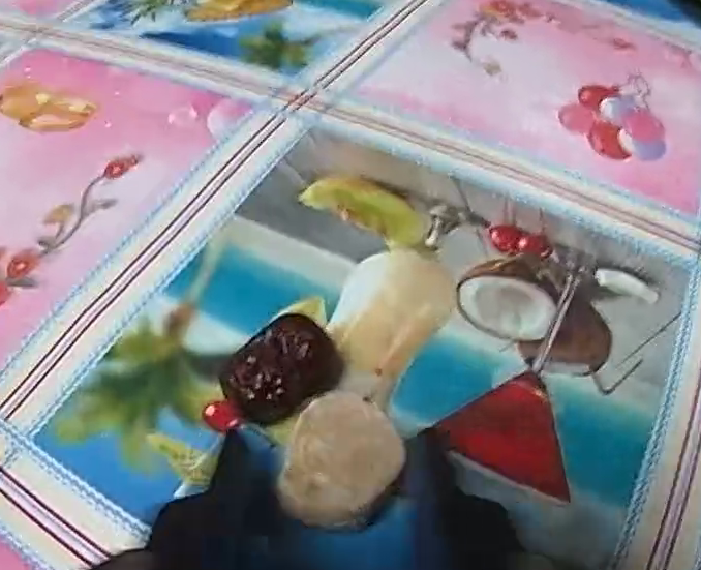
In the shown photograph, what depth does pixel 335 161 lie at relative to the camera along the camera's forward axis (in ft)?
0.62

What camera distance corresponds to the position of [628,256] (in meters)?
0.17

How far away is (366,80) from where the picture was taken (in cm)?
21.9

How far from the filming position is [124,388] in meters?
0.14

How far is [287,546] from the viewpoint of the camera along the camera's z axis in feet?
0.38

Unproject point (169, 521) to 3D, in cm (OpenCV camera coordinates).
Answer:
(-2.7, 3.6, 9.0)

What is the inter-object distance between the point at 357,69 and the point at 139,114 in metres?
0.08

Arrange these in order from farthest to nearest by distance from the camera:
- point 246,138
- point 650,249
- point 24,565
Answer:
point 246,138 > point 650,249 > point 24,565

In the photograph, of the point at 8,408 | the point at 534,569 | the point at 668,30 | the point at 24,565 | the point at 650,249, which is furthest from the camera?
the point at 668,30

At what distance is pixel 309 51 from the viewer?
231mm

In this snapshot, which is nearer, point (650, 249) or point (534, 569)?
point (534, 569)

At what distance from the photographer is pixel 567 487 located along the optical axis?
0.410 feet

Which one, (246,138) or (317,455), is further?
(246,138)

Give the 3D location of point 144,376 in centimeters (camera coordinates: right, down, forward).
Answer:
(-4.8, 2.1, 14.1)

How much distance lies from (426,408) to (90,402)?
0.251ft

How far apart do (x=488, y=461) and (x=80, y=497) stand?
0.09m

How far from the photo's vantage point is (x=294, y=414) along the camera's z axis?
0.13 meters

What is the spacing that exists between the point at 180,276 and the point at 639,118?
0.553 feet

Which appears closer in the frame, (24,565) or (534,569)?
(534,569)

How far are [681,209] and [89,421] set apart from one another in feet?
0.58

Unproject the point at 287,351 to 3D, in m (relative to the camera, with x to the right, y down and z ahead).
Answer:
(-0.013, 0.014, 0.130)

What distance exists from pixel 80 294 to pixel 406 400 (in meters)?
0.09

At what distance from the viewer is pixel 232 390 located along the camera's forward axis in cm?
13.0
